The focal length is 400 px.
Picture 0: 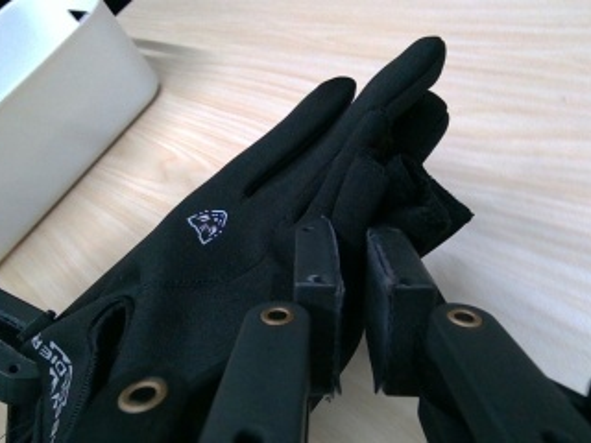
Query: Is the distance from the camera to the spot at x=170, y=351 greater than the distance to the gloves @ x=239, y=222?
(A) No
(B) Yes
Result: A
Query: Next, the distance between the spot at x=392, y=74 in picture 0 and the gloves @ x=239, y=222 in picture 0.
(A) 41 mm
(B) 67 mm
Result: B
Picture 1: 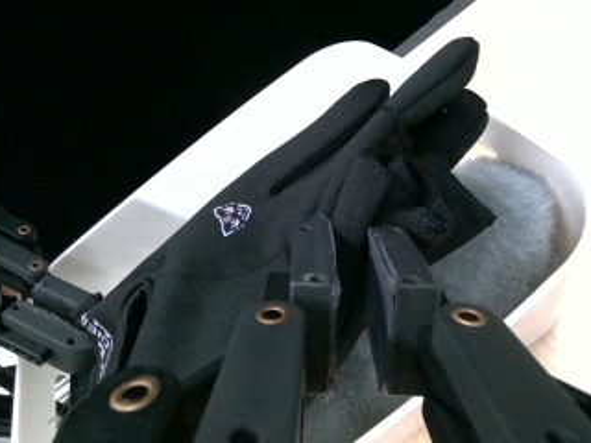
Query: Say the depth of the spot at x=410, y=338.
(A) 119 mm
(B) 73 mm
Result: B
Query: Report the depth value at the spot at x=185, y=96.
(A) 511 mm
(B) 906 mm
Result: A
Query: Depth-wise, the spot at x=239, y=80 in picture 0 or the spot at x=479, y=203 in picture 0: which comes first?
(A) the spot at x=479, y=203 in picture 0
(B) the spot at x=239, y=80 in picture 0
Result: A
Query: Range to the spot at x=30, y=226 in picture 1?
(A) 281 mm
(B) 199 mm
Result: B
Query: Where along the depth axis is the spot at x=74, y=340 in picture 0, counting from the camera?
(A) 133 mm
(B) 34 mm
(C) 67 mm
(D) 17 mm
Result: A
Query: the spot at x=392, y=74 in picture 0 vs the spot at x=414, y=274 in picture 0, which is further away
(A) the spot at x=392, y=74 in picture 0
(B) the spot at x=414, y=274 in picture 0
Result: A
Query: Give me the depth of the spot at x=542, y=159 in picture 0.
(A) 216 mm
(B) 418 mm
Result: A
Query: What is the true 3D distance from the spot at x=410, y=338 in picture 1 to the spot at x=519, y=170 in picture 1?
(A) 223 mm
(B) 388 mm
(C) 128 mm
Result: C
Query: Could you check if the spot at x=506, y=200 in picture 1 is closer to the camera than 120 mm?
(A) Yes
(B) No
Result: B
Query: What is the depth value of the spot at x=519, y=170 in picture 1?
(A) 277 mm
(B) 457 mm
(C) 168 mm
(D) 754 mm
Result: C
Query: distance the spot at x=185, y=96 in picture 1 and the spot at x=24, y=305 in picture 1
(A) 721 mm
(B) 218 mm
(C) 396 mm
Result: C
